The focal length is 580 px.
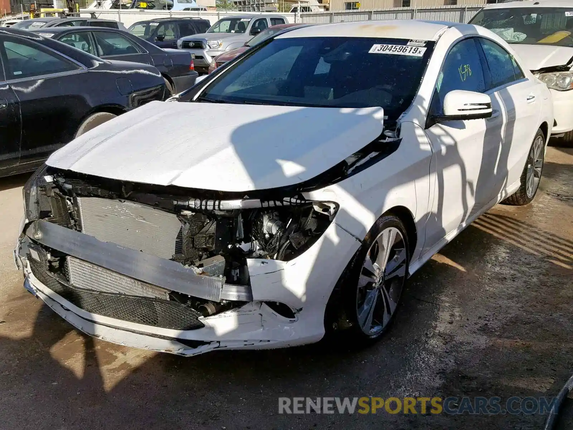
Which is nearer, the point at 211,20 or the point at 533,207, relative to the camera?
the point at 533,207

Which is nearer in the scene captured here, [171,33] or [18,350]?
[18,350]

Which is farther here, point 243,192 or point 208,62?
point 208,62

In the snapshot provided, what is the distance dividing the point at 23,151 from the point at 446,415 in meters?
4.72

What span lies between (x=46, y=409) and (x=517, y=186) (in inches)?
167

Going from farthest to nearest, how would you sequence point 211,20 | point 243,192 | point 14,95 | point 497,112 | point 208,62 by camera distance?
1. point 211,20
2. point 208,62
3. point 14,95
4. point 497,112
5. point 243,192

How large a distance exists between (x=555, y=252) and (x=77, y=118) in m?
4.77

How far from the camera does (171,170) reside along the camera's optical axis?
2.80 metres

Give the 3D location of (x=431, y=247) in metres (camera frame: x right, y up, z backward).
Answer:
(0.96, -0.22, -3.81)

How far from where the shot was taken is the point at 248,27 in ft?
55.5

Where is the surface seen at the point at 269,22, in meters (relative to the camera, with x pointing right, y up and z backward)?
(-0.52, 5.79, -17.45)

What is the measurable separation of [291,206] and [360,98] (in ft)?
4.13

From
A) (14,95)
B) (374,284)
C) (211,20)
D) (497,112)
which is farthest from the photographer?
(211,20)

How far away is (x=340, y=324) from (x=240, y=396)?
619 mm

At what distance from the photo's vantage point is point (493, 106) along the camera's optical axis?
4.27 m

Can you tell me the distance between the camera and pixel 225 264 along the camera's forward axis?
271cm

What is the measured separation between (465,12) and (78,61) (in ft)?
62.3

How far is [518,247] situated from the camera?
485 centimetres

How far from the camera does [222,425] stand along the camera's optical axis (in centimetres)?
267

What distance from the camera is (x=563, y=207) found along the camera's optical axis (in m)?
5.81

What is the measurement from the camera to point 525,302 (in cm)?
387

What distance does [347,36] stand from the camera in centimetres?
414

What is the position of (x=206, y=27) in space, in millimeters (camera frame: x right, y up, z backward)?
(-2680, 6250, -19297)
